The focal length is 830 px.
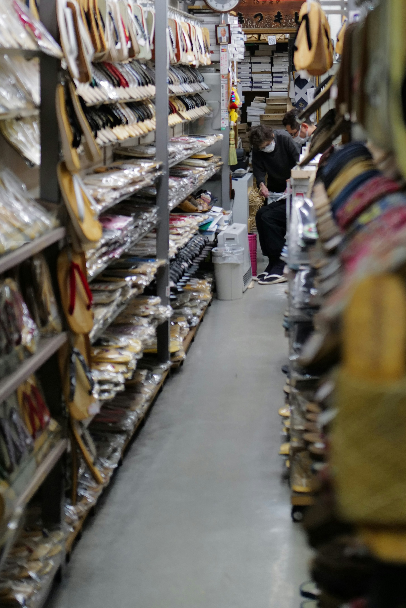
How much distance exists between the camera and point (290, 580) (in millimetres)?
3398

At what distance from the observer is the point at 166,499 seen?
162 inches

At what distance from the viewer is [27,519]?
3.40m

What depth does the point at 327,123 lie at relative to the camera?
3.12 meters

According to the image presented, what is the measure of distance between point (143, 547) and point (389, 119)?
112 inches

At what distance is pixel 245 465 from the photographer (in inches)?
178

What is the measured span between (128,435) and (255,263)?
5.28 m

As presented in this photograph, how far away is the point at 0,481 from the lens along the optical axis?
8.86 ft

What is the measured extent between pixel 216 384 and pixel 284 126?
5.11 m

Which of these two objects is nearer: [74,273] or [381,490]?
[381,490]

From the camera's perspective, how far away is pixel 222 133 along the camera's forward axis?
30.3 ft

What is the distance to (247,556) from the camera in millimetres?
3577

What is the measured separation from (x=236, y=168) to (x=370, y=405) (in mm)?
9676

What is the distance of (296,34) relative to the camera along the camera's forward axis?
499 cm

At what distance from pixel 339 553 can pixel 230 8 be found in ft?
26.2

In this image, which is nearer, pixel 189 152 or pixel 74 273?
pixel 74 273

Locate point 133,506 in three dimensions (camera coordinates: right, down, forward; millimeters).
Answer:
(-333, 979, 4055)

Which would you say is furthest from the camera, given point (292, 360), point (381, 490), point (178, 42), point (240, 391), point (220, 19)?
point (220, 19)

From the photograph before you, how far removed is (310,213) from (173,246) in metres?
3.49

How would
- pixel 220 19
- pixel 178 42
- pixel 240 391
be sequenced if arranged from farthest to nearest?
1. pixel 220 19
2. pixel 178 42
3. pixel 240 391

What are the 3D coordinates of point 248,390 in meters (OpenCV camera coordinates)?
(0.31, 0.59, 5.74)

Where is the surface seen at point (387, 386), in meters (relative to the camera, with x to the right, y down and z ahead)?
(0.22, 0.10, 1.01)

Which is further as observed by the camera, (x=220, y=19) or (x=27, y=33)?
(x=220, y=19)
